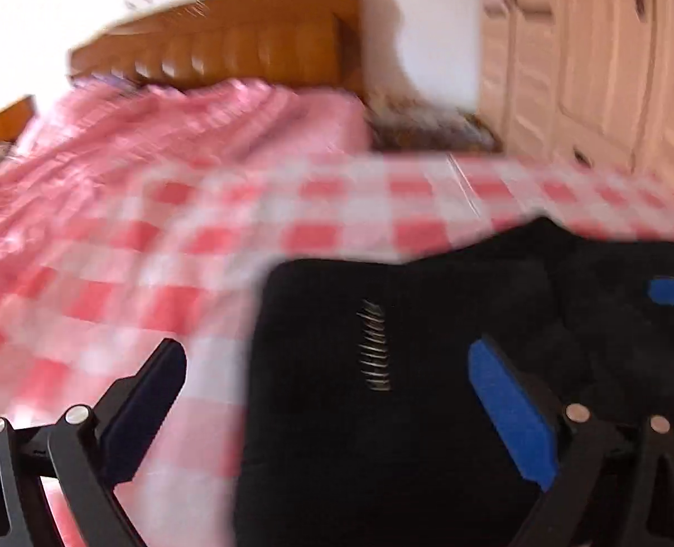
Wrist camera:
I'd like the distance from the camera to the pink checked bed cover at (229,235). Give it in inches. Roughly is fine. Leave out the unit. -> 15
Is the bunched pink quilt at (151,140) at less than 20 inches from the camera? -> No
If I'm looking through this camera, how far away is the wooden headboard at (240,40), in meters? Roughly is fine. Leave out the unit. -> 1.33
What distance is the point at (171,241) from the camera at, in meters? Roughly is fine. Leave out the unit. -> 0.38
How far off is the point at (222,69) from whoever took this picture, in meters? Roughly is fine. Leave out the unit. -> 1.40
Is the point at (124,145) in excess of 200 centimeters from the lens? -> No
